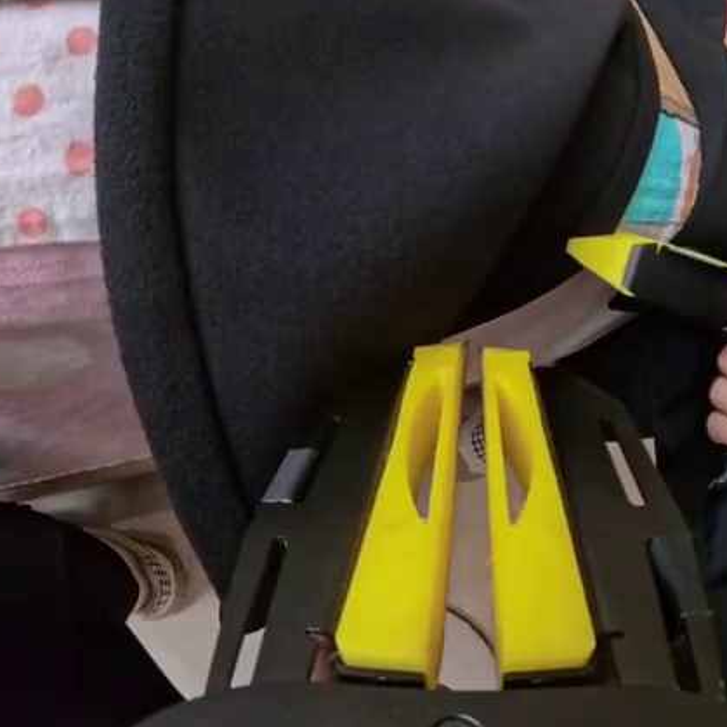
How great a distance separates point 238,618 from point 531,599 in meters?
0.04

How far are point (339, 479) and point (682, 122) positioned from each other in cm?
31.1

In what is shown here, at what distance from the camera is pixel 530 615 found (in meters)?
0.06

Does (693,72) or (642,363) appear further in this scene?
(642,363)

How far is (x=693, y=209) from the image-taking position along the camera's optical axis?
0.854ft

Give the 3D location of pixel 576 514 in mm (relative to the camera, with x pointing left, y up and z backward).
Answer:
(-35, -26, -75)

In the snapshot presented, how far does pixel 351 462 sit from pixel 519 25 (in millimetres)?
183

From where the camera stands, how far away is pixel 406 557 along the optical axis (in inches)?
2.91

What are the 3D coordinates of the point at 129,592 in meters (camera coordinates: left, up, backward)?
(0.200, -0.182, -0.364)

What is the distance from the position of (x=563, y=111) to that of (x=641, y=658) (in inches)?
7.07

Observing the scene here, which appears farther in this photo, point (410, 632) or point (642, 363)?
point (642, 363)

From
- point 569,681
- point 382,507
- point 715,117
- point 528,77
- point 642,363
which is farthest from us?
point 642,363

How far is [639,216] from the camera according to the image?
0.24 meters

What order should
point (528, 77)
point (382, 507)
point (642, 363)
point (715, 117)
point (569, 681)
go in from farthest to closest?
point (642, 363)
point (715, 117)
point (528, 77)
point (382, 507)
point (569, 681)

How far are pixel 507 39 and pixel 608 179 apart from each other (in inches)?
3.21

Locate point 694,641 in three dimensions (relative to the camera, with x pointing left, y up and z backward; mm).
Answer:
(-46, -41, -53)

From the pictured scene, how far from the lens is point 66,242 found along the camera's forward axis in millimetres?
140

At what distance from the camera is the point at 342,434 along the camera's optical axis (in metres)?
0.10

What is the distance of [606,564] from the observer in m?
0.07

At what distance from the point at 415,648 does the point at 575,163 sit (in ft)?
0.64

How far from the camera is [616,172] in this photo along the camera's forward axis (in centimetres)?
19.8

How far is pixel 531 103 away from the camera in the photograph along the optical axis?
15.5 centimetres
